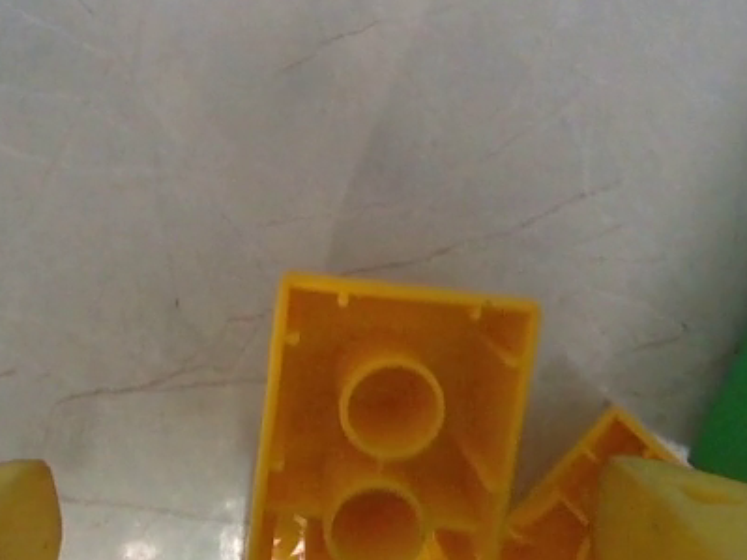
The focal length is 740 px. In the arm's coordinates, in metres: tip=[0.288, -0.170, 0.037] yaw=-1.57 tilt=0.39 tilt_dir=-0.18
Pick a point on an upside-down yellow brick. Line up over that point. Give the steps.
Upside-down yellow brick: pixel (384, 482)
Spot straight below the gripper: (323, 500)
Gap right in the picture ≈ 0.008 m
Gap up in the picture ≈ 0.003 m
Picture right, in the arm's axes = (cos(yaw), sin(yaw)) = (cos(-1.57), sin(-1.57)) = (0.001, -1.000)
Picture up, in the arm's axes = (-sin(yaw), cos(yaw)) = (1.000, 0.001)
Move = gap right · picture right + gap up · picture up = 0.008 · (0.001, -1.000) + 0.003 · (1.000, 0.001) = (0.003, -0.008) m
Goal = tip + move = (0.288, -0.170) + (0.003, -0.008) = (0.291, -0.178) m
Length of the move = √(0.003² + (-0.008)²) = 0.009 m
Lined up already (within 0.02 m)? 0.009 < 0.02, so yes
